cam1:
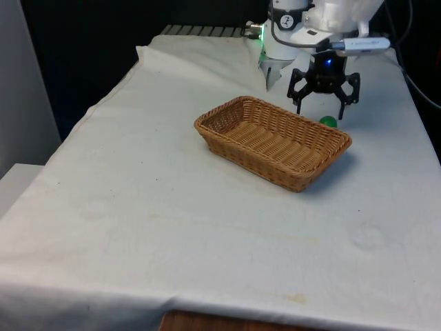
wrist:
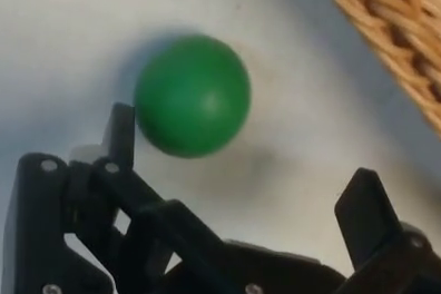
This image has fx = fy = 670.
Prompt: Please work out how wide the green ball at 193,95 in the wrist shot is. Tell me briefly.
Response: Just about 1.7 inches.

